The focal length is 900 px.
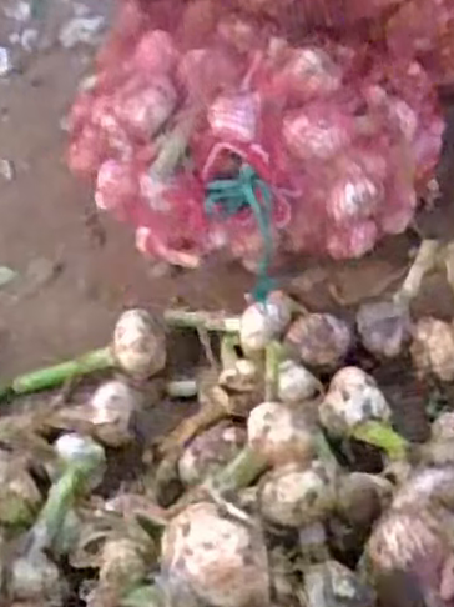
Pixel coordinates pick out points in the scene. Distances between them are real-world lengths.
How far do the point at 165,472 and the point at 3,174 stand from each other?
0.52 meters

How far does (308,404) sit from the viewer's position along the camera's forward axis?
2.449 feet

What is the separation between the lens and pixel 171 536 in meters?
0.48

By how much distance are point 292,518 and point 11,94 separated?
0.80 m

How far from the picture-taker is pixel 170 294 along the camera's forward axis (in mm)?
925

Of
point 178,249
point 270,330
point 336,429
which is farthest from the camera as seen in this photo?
point 178,249

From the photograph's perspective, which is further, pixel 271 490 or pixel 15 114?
pixel 15 114

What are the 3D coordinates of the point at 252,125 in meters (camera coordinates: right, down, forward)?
(0.023, -0.157, 0.786)

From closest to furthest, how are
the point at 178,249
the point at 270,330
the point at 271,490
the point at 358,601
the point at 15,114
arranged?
the point at 358,601
the point at 271,490
the point at 270,330
the point at 178,249
the point at 15,114

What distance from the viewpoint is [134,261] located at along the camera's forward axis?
923 mm

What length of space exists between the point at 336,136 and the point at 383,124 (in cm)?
5.0

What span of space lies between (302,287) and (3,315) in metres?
0.30

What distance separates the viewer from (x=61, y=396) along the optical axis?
2.605ft

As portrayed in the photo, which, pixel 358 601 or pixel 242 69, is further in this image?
pixel 242 69

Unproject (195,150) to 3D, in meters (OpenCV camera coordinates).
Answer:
(-0.028, -0.137, 0.799)

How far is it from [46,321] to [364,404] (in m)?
0.34

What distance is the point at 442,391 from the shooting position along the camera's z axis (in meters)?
0.75

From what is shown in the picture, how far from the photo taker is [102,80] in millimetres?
865

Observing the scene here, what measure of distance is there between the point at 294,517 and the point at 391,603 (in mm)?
86

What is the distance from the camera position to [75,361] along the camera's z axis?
811 millimetres

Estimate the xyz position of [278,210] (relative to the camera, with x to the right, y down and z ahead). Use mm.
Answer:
(46, -83, 798)

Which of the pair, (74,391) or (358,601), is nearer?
(358,601)

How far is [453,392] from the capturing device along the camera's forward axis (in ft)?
2.47
